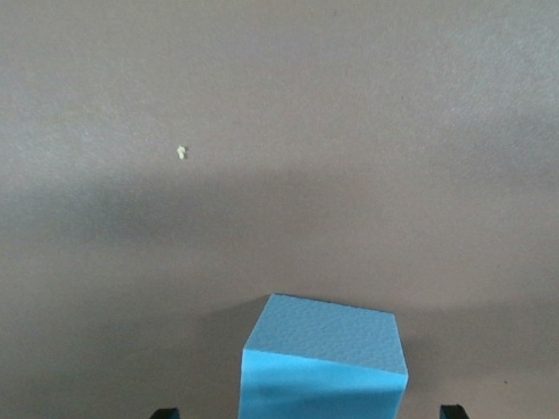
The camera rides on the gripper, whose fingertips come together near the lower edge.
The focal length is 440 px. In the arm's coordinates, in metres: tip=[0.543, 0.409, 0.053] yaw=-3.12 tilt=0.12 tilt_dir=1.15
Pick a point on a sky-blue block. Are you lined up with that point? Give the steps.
Sky-blue block: at (323, 366)
Going straight down, the gripper lands at: (311, 414)
Offset right in the picture ≈ 0.006 m
Offset up in the picture ≈ 0.024 m
Picture right, in the arm's axes = (cos(yaw), sin(yaw)) = (cos(-3.12), sin(-3.12)) = (-1.000, -0.022)
Picture up, in the arm's axes = (-sin(yaw), cos(yaw)) = (0.022, -1.000)
Move = offset right · picture right + offset up · picture up = 0.006 · (-1.000, -0.022) + 0.024 · (0.022, -1.000) = (-0.005, -0.024) m
New position = tip + move = (0.543, 0.409) + (-0.005, -0.024) = (0.538, 0.385) m
Distance to move = √((-0.005)² + (-0.024)²) = 0.025 m
Lined up (within 0.02 m)? 0.025 ≥ 0.02, so no
